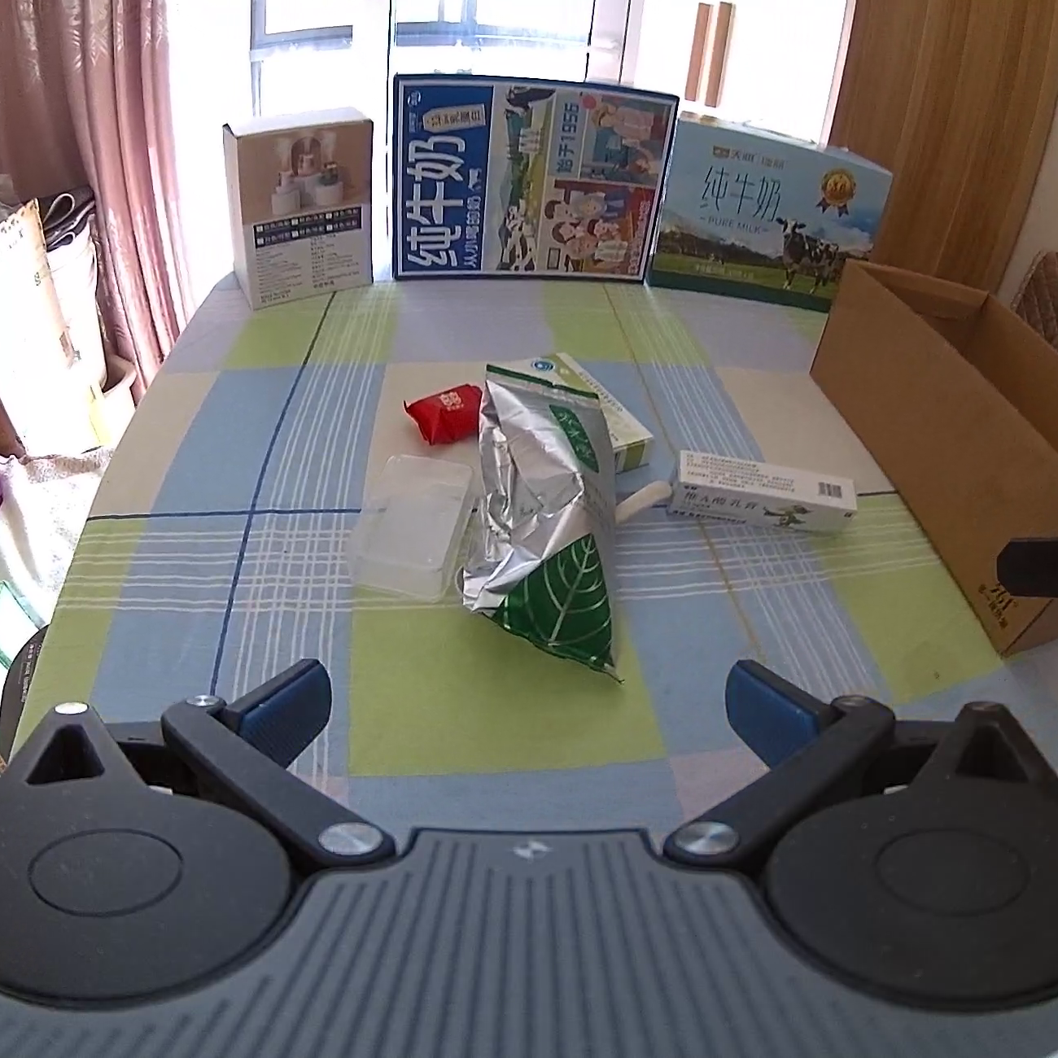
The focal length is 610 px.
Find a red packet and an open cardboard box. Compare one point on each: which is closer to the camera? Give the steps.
Red packet: at (444, 411), depth ≈ 40.5 cm
Open cardboard box: at (981, 423), depth ≈ 32.4 cm
Comparison: 32.4 < 40.5
Closer: open cardboard box
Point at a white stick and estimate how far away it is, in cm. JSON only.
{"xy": [644, 500], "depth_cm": 36.7}
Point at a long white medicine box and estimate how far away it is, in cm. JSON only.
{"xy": [766, 492], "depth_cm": 35.8}
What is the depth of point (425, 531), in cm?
35.8
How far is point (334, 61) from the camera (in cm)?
166.0
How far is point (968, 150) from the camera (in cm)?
62.9
